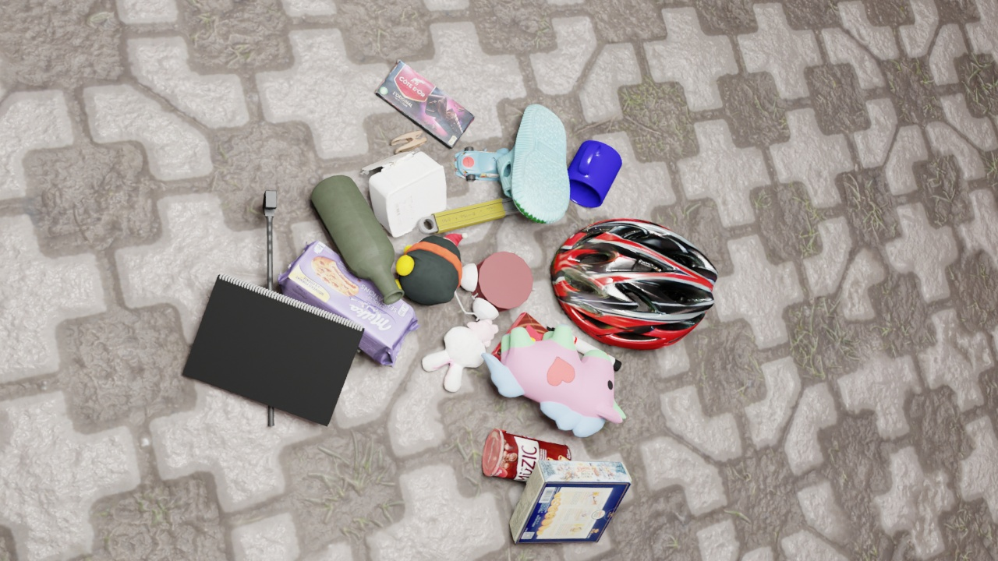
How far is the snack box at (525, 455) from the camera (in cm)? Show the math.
Edges: (485, 439), (571, 459)
True size ~ 13.4 cm
Size in pixels = sqrt((571 - 485)**2 + (459 - 439)**2) = 88 px
Focal length ~ 720 px
Distance from the camera = focal length * true size / size in pixels = 720 * 13.4 / 88 = 109.6 cm
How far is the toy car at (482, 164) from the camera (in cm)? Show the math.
Edges: (456, 153), (505, 154)
True size ~ 7.9 cm
Size in pixels = sqrt((505 - 456)**2 + (154 - 153)**2) = 49 px
Distance from the camera = focal length * true size / size in pixels = 720 * 7.9 / 49 = 116.1 cm
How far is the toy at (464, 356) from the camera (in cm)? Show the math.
Edges: (497, 326), (442, 385)
True size ~ 12.4 cm
Size in pixels = sqrt((497 - 442)**2 + (385 - 326)**2) = 81 px
Distance from the camera = focal length * true size / size in pixels = 720 * 12.4 / 81 = 110.2 cm
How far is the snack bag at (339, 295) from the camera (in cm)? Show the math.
Edges: (293, 261), (403, 342)
True size ~ 19.6 cm
Size in pixels = sqrt((403 - 293)**2 + (342 - 261)**2) = 137 px
Distance from the camera = focal length * true size / size in pixels = 720 * 19.6 / 137 = 103.0 cm
